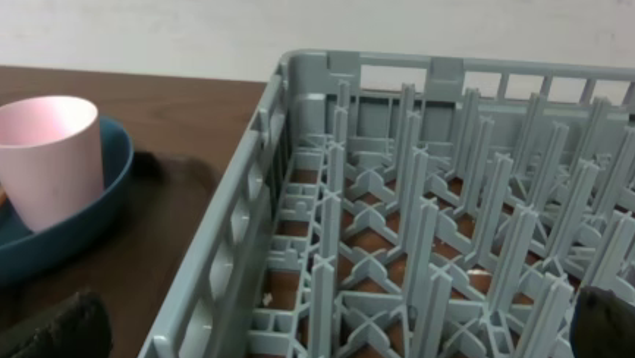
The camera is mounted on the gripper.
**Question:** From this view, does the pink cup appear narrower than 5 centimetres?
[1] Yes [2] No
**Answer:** 2

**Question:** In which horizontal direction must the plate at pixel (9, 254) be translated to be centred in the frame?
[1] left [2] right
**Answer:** 2

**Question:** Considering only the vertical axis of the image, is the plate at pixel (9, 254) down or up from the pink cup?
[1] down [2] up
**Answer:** 1

